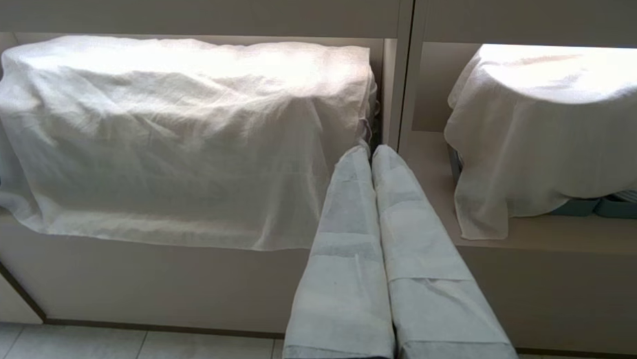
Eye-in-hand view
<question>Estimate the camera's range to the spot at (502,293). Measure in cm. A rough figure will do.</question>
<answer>It's roughly 91cm from the lens.</answer>
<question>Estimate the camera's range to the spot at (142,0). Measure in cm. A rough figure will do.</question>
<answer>It's roughly 55cm from the lens.</answer>
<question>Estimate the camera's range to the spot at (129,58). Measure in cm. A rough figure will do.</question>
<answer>It's roughly 91cm from the lens.</answer>
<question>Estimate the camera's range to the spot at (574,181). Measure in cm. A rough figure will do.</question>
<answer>It's roughly 79cm from the lens.</answer>
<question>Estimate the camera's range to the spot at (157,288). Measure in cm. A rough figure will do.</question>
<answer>It's roughly 100cm from the lens.</answer>
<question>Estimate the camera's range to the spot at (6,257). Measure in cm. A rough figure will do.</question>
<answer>It's roughly 98cm from the lens.</answer>
